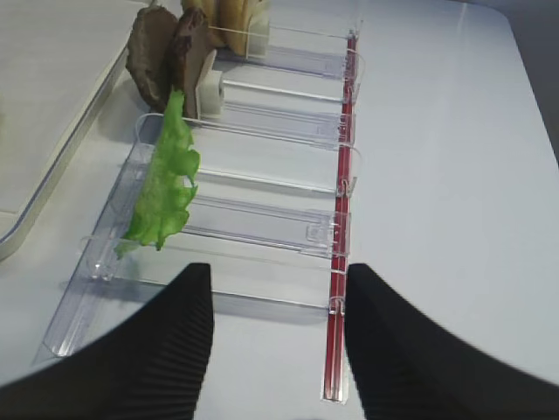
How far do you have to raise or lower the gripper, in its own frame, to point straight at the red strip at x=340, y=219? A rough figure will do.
8 centimeters down
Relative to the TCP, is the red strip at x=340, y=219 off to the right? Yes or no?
yes
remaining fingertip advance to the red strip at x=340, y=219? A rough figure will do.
21 centimeters
